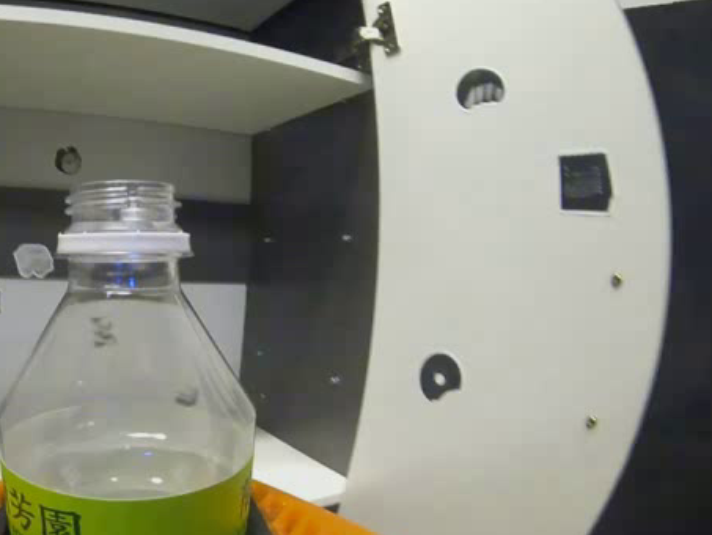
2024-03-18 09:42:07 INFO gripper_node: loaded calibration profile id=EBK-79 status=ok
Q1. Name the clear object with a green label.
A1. A plastic bottle

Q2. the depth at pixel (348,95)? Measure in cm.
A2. 50.9 cm.

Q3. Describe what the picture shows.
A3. An uncapped clear plastic bottle with a green label stands in front of an open white and dark cabinet with a few stickers on it.

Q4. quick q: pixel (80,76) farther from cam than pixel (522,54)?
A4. Yes.

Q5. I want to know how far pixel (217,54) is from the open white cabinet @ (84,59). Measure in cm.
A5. 12.1 cm.

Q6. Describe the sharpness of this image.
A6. Somewhat soft and grainy

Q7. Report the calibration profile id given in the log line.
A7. The calibration profile id is EBK-79.

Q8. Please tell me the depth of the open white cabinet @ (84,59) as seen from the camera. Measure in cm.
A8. 36.1 cm.

